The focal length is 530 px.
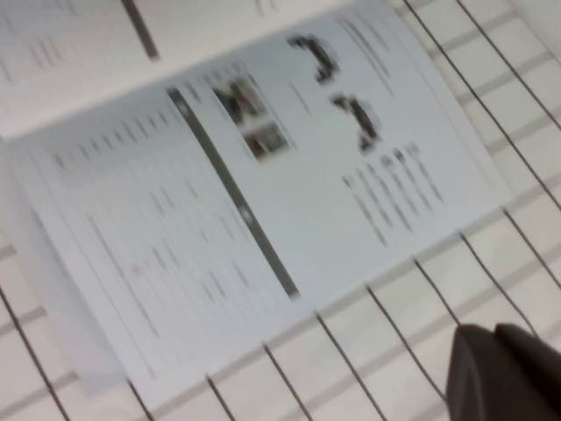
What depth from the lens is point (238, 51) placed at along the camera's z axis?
391 millimetres

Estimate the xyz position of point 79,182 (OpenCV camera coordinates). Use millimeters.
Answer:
(-130, -25, 347)

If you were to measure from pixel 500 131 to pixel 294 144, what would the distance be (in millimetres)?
158

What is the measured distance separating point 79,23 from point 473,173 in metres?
0.31

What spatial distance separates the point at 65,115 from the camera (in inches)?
14.21

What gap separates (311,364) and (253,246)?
3.32 inches

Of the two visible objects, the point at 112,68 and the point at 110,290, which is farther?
the point at 112,68

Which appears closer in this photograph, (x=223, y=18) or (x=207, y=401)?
(x=207, y=401)

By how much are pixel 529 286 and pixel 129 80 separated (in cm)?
31.2

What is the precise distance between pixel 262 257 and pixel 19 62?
21.9 cm

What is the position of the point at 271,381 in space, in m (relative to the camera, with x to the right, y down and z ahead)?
(-0.005, 0.100, 0.333)

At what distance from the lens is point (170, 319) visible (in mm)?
330

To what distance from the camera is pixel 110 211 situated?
34.4 centimetres

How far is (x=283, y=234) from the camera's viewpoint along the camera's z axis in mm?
354

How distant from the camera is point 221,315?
0.34 metres

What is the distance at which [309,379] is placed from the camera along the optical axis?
1.105 ft

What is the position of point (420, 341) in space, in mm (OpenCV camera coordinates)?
(93, 79, 352)

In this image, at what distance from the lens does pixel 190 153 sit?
360 mm

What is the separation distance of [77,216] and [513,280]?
29.5cm

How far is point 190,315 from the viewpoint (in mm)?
332
